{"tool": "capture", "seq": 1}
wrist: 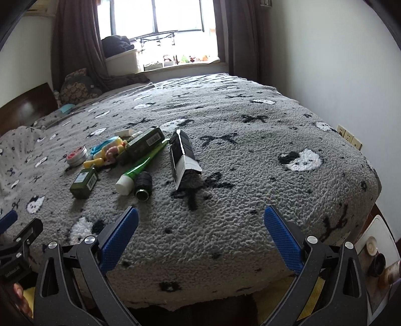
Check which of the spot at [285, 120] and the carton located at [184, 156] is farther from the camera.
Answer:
spot at [285, 120]
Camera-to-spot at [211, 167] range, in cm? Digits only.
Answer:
25.2
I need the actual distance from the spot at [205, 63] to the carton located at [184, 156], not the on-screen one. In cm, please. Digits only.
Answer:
169.7
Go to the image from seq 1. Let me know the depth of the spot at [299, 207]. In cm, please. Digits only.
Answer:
17.2
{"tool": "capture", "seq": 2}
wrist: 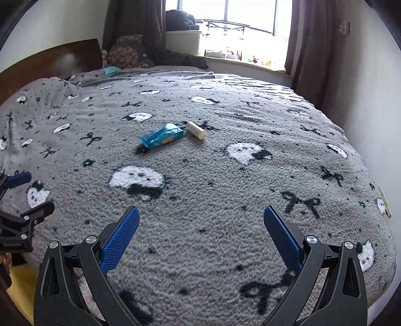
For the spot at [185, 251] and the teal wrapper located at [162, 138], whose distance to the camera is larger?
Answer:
teal wrapper located at [162, 138]
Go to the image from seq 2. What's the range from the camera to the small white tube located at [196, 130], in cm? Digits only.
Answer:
32.1
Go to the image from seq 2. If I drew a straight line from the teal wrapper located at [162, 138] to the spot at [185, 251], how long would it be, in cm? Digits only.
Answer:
21.3
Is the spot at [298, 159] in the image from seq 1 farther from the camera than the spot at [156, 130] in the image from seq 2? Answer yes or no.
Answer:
No
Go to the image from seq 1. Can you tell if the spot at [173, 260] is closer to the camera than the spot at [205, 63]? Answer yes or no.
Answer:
Yes
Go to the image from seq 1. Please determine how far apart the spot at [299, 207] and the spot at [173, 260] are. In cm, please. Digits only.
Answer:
17.4
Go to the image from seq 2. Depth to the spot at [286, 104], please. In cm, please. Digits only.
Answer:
57.9
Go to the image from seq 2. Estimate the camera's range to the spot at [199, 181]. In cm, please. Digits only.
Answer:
23.8
